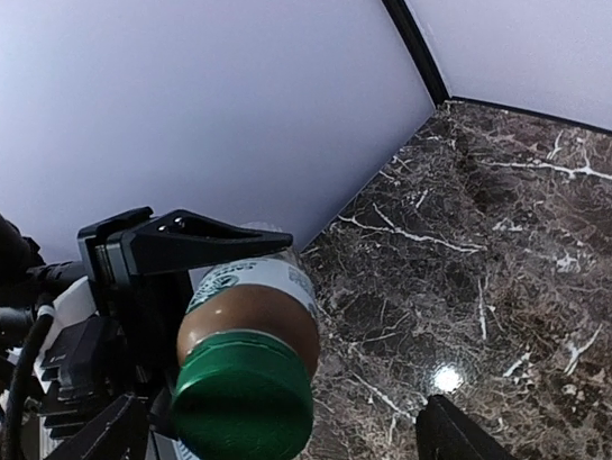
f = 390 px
Prompt: Report the depth value at the green cap seen at (244, 403). Report lengths in centimetres. Use a full sentence.
Response: The green cap seen at (244, 403) appears at a camera distance of 9.5 cm.

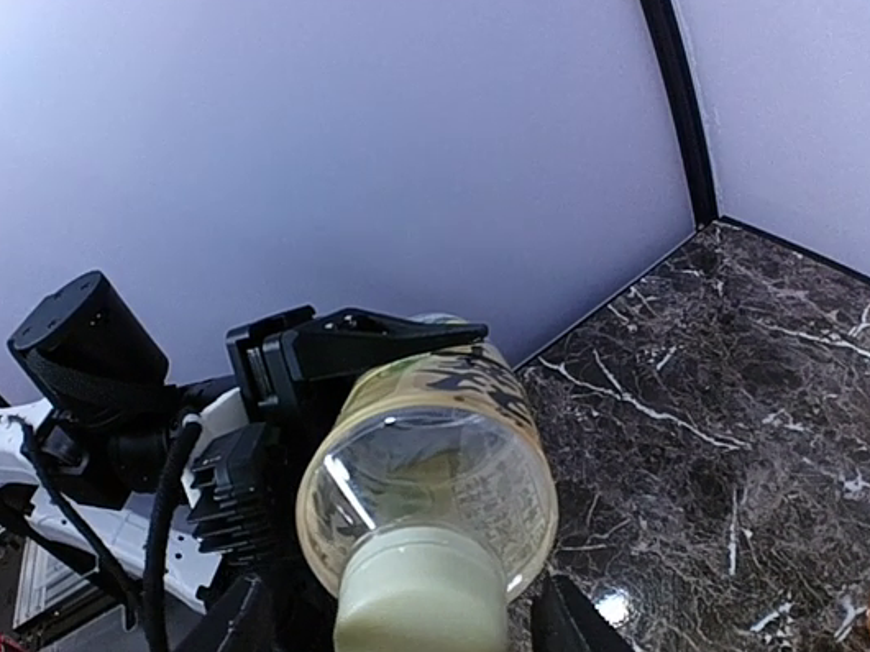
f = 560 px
Prompt: Report the depth value at the bottle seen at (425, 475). Report lengths in centimetres. Use a full sentence.
Response: The bottle appears at a camera distance of 11.9 cm.

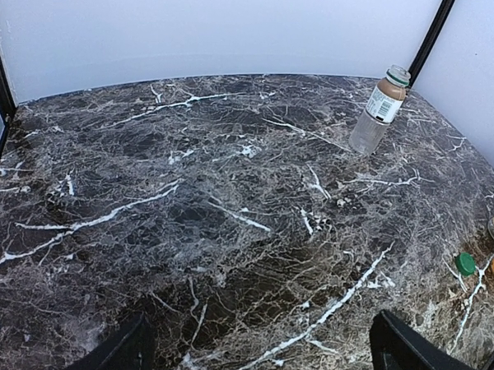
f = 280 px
Prompt: Report the depth value at the loose green cap. Report lengths in centimetres. Use a full sentence.
Response: The loose green cap appears at a camera distance of 35.1 cm.

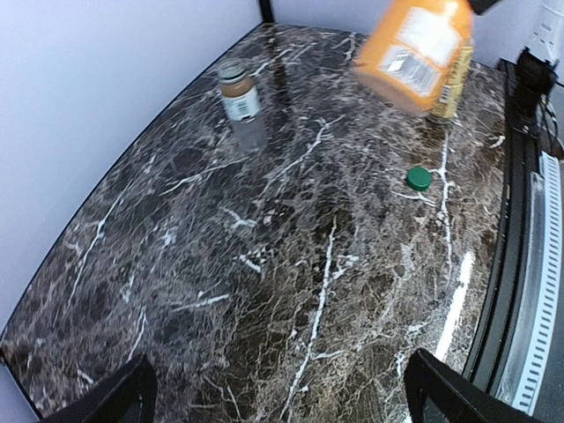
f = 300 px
Prompt: Report the depth value at the small brown bottle seen at (238, 88). Report lengths in centimetres. Use a full sentence.
Response: The small brown bottle seen at (238, 88) appears at a camera distance of 40.4 cm.

